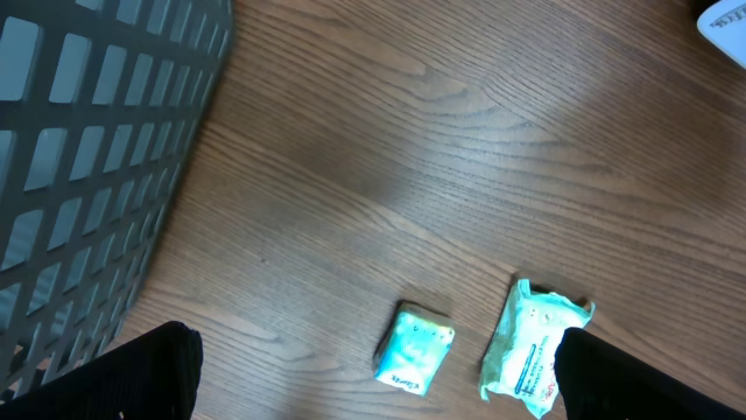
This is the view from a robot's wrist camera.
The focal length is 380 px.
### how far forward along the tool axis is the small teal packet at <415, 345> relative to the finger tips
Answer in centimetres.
18.0

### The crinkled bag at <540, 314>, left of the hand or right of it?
right

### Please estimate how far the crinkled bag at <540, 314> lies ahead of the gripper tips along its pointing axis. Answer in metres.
0.190

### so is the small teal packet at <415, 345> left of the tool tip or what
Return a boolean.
false

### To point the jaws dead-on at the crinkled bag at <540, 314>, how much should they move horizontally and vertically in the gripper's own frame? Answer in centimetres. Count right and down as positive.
[14.7, 15.8]

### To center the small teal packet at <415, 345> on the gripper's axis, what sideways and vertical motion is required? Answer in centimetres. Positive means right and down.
[3.7, 18.5]

